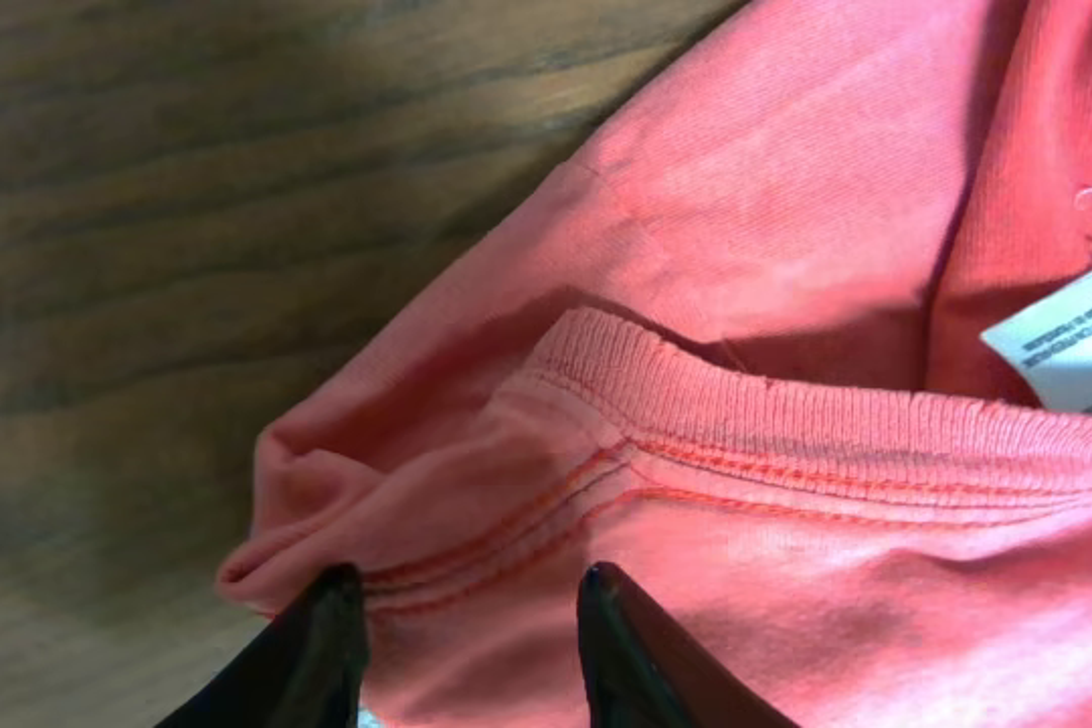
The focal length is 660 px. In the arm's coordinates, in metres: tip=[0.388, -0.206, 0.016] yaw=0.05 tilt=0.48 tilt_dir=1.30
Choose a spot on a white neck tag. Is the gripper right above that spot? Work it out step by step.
White neck tag: at (1056, 340)
Spot straight below the gripper: (465, 593)
Error right in the picture: about 0.095 m
Error up in the picture: about 0.038 m
Picture right, in the arm's axes = (cos(yaw), sin(yaw)) = (cos(0.05), sin(0.05)) = (0.999, 0.050)
Picture up, in the arm's axes = (-sin(yaw), cos(yaw)) = (-0.050, 0.999)
Move = error right * picture right + error up * picture up = 0.095 * (0.999, 0.050) + 0.038 * (-0.050, 0.999) = (0.093, 0.043) m
Target = tip + move = (0.388, -0.206) + (0.093, 0.043) = (0.481, -0.163) m
Distance to move = sqrt(0.093^2 + 0.043^2) = 0.102 m
Lined up (within 0.02 m)? 0.102 >= 0.02, so no
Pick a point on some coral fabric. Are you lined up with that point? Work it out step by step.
Coral fabric: at (686, 393)
Spot straight below the gripper: (465, 593)
Error right in the picture: about 0.034 m
Error up in the picture: about 0.029 m
Picture right, in the arm's axes = (cos(yaw), sin(yaw)) = (cos(0.05), sin(0.05)) = (0.999, 0.050)
Picture up, in the arm's axes = (-sin(yaw), cos(yaw)) = (-0.050, 0.999)
Move = error right * picture right + error up * picture up = 0.034 * (0.999, 0.050) + 0.029 * (-0.050, 0.999) = (0.033, 0.031) m
Target = tip + move = (0.388, -0.206) + (0.033, 0.031) = (0.421, -0.175) m
Distance to move = sqrt(0.033^2 + 0.031^2) = 0.045 m
Lined up (within 0.02 m)? 0.045 >= 0.02, so no
